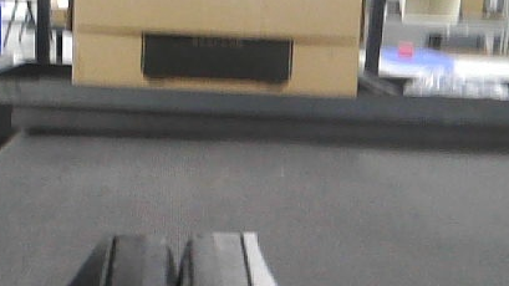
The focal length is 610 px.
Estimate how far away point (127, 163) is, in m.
0.853
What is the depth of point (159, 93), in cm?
96.8
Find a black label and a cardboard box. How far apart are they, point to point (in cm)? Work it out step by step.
Black label: pixel (196, 57), depth ≈ 99.2 cm
Cardboard box: pixel (196, 21), depth ≈ 98.1 cm
Gap in the image plane ≈ 5.7 cm
Depth gap = 99.2 − 98.1 = 1.1 cm
Straight-line distance = √(gap in the image plane² + depth gap²) = √(5.7² + 1.1²) = 5.8 cm
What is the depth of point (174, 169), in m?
0.834
